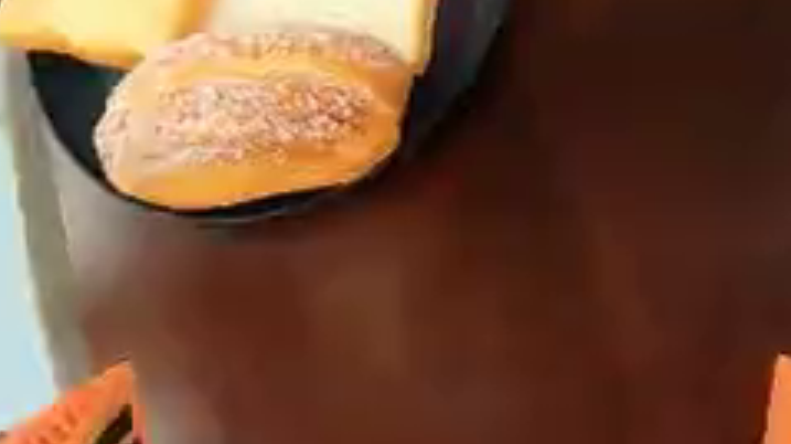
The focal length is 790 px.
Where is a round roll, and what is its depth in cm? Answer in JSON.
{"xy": [230, 117], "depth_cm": 28.5}
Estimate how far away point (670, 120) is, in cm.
31.0
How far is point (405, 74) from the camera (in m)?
0.307
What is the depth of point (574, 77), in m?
0.325
